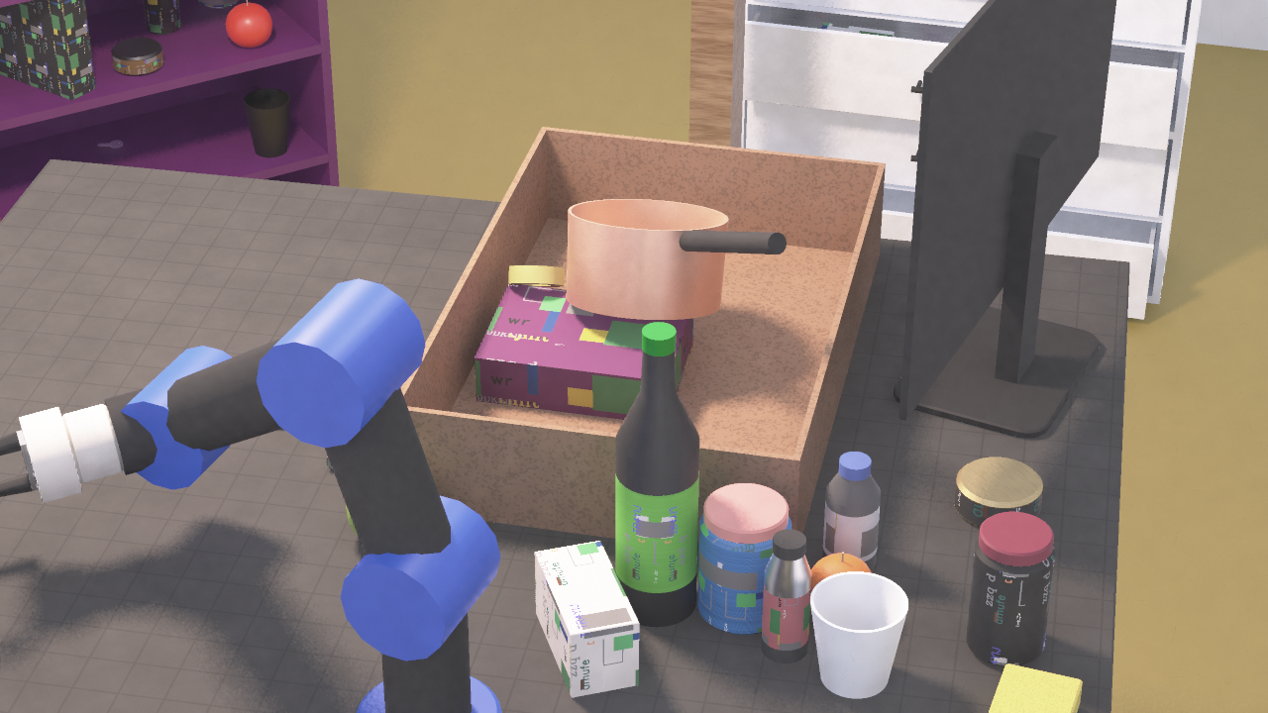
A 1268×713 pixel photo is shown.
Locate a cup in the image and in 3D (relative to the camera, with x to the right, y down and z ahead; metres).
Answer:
[857,631], at (0.195, 0.240, 2.222)

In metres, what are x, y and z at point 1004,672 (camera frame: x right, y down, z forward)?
(0.329, 0.281, 2.257)

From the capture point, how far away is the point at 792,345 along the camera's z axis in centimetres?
276.9

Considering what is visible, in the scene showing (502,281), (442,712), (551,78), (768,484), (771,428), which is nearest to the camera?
(442,712)

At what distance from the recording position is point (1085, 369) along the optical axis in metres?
2.724

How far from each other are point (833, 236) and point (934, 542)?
1.839 feet

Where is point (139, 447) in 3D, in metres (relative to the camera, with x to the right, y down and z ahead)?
(-0.460, 0.084, 2.363)

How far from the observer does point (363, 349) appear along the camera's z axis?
6.541 feet

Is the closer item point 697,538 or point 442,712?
point 442,712

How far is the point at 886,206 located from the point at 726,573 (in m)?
2.437

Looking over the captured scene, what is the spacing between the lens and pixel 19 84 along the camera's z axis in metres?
4.229

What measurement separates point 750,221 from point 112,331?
0.735m

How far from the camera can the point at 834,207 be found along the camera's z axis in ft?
9.549

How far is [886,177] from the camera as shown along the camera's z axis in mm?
4492

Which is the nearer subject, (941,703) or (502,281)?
(941,703)

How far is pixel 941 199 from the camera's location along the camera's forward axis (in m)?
2.362

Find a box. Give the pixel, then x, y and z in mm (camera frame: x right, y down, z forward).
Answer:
(566, 356), at (-71, -1, 2642)

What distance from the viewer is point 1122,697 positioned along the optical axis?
360.3cm

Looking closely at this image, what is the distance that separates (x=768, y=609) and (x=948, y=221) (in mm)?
411
